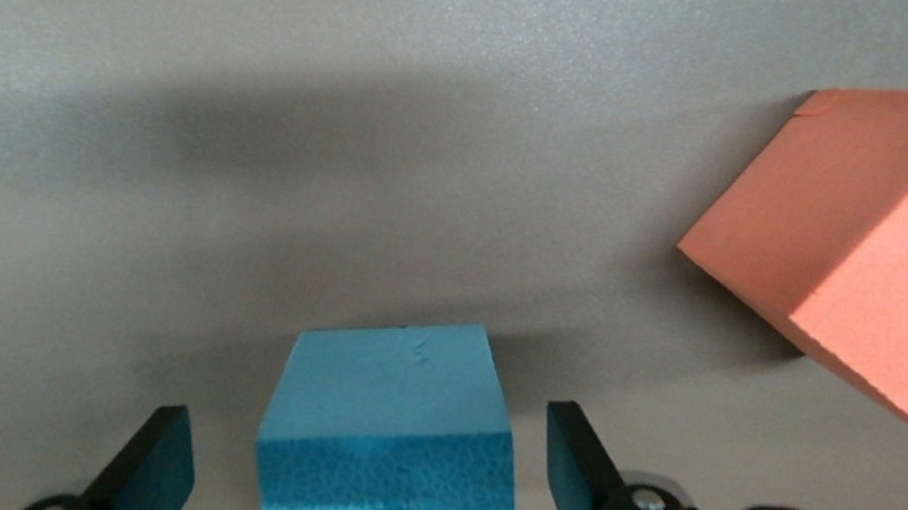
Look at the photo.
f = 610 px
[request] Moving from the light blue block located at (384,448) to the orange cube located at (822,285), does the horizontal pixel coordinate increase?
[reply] Yes
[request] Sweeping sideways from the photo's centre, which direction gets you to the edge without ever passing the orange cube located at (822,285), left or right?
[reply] Left
